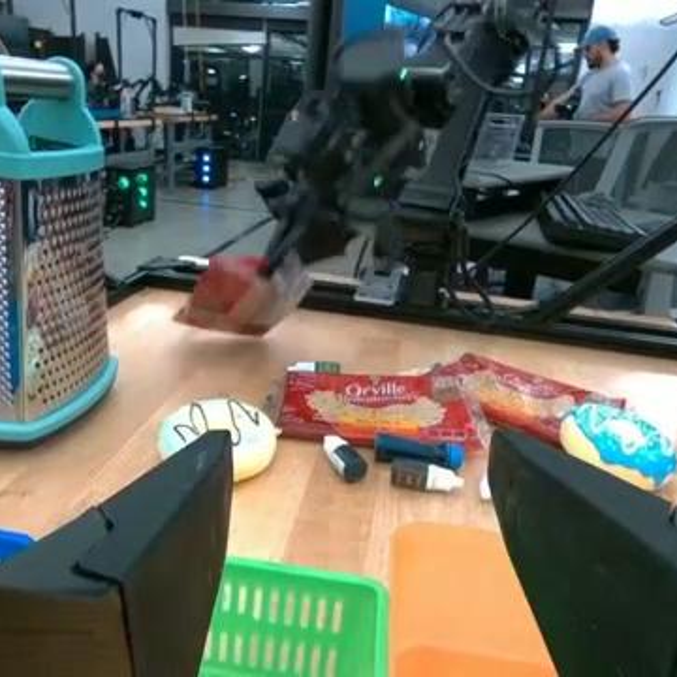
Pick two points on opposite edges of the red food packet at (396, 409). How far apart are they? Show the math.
Actual size: about 16.7 cm
Edge pixels: (281, 404), (480, 414)
Apparent size = sqrt((480 - 281)^2 + (414 - 404)^2) = 199 px
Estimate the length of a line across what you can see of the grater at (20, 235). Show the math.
Actual size: about 25.3 cm
Edge pixels: (6, 440), (33, 61)
Apparent size = sqrt((33 - 6)^2 + (440 - 61)^2) = 380 px
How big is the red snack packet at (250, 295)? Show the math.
Actual size: about 10.4 cm
Edge pixels: (194, 288), (298, 302)
Apparent size = sqrt((298 - 194)^2 + (302 - 288)^2) = 105 px
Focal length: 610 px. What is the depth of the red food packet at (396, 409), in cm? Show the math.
Depth = focal length * actual size / apparent size = 610 * 16.7 / 199 = 51.2 cm
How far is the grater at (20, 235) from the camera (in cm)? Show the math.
Depth = focal length * actual size / apparent size = 610 * 25.3 / 380 = 40.6 cm
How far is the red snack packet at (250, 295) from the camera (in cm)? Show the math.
Depth = focal length * actual size / apparent size = 610 * 10.4 / 105 = 60.4 cm
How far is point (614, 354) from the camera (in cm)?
71.1
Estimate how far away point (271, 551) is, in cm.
36.0
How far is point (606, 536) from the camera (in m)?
0.072
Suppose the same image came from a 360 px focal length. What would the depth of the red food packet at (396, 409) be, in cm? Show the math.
Depth = focal length * actual size / apparent size = 360 * 16.7 / 199 = 30.2 cm
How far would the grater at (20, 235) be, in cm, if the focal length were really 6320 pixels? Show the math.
Depth = focal length * actual size / apparent size = 6320 * 25.3 / 380 = 420.8 cm
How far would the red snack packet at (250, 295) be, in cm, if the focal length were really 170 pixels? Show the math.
Depth = focal length * actual size / apparent size = 170 * 10.4 / 105 = 16.8 cm
